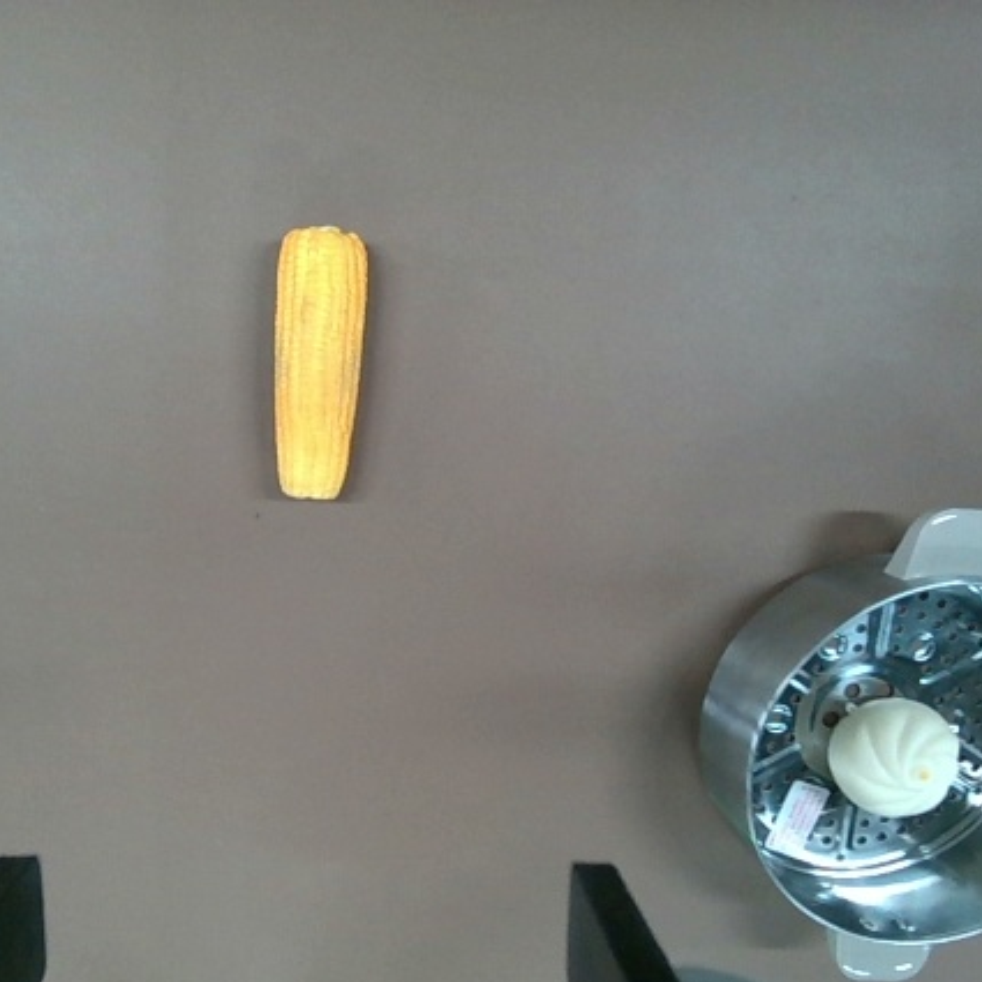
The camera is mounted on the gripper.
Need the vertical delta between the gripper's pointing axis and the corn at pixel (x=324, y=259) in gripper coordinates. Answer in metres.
Up by 0.184 metres
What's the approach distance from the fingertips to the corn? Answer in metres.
0.350 metres
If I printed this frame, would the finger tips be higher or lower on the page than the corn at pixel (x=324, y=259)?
Lower
